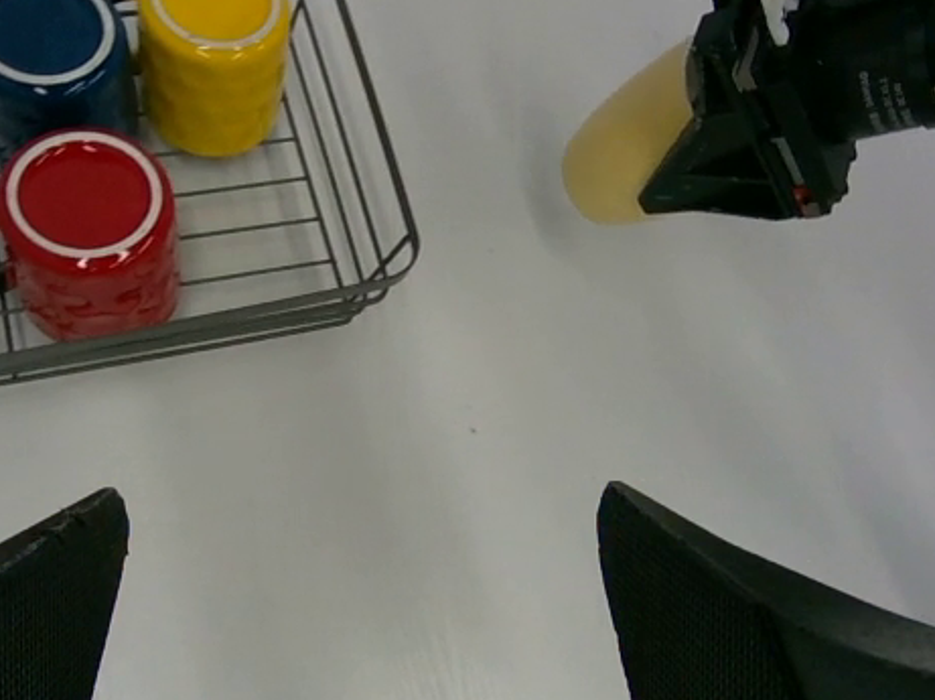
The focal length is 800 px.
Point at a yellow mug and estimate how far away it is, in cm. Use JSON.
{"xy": [211, 3], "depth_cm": 42.4}
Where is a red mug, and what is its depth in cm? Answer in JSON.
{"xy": [84, 218], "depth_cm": 36.6}
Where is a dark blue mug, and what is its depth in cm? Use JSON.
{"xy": [43, 55], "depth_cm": 39.1}
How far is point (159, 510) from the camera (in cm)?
43.7
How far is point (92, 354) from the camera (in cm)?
41.8
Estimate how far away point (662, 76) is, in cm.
38.1
